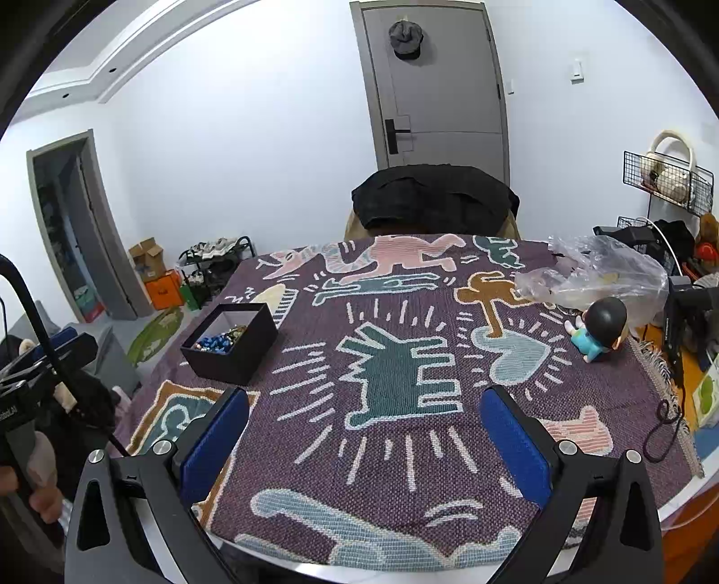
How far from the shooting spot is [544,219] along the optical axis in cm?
119.1

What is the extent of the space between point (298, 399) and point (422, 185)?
687 millimetres

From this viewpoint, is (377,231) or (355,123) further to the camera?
(355,123)

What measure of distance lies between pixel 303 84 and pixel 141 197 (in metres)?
1.73

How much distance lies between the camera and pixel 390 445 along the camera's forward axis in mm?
250

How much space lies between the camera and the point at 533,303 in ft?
1.30

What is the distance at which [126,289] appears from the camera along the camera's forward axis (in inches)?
81.58

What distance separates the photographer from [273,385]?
0.34m

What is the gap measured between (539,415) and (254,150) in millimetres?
2029

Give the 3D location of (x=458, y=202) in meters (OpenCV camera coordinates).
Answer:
(0.266, -0.299, 0.705)

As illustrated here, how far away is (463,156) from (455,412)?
174.8 centimetres

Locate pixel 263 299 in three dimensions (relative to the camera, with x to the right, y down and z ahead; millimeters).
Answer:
(-204, -19, 534)

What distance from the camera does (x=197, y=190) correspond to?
172.9 cm

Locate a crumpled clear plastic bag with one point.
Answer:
(593, 280)

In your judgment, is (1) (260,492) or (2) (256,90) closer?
(1) (260,492)

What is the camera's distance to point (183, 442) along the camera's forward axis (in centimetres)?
6.5

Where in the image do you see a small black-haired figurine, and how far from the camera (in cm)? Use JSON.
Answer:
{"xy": [599, 327], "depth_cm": 24.3}

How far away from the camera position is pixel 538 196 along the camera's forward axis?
1202 mm

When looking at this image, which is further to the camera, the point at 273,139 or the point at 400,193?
the point at 273,139

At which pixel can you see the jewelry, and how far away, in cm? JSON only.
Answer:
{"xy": [219, 339], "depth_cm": 36.6}
